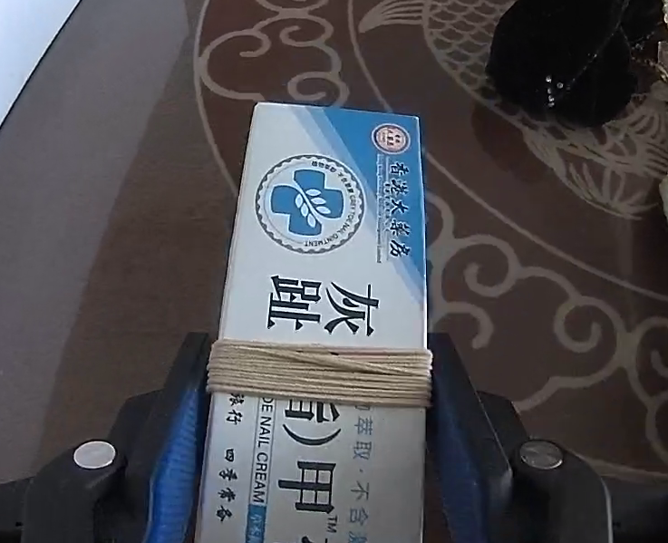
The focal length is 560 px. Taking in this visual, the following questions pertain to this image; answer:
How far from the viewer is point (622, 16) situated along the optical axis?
14.1cm

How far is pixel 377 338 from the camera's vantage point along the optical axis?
0.107 metres

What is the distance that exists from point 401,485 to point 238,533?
3.0cm

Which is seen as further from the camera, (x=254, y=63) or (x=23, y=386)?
(x=254, y=63)

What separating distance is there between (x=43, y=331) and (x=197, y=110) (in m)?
0.083

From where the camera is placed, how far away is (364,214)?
4.66 inches

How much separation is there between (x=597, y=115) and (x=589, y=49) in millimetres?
26

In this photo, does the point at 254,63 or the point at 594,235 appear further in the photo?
the point at 254,63

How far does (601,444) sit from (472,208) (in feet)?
0.240

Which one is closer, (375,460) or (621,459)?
(375,460)

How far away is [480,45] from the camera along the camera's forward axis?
7.24 inches

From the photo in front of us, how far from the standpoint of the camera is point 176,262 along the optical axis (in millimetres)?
144

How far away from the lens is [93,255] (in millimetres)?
144

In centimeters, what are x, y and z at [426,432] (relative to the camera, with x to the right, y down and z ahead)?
(1.8, 3.1, 10.3)

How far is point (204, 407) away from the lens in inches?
4.06

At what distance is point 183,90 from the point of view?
171 mm

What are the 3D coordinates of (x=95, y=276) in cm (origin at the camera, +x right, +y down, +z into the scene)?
(-6.4, 0.2, 14.1)
